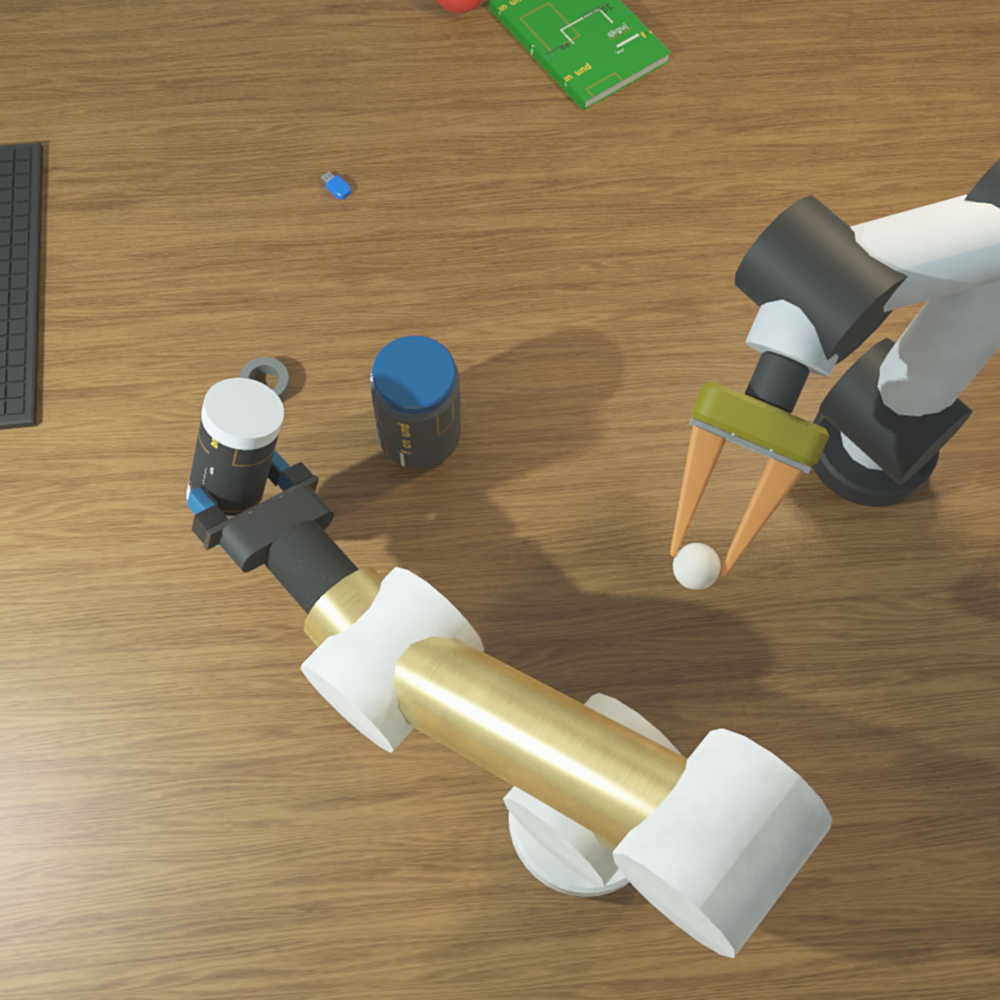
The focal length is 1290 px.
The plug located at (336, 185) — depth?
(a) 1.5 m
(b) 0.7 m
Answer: (a)
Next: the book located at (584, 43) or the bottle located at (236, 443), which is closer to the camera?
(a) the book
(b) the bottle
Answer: (b)
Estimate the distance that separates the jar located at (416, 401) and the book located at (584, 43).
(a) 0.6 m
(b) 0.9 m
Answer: (a)
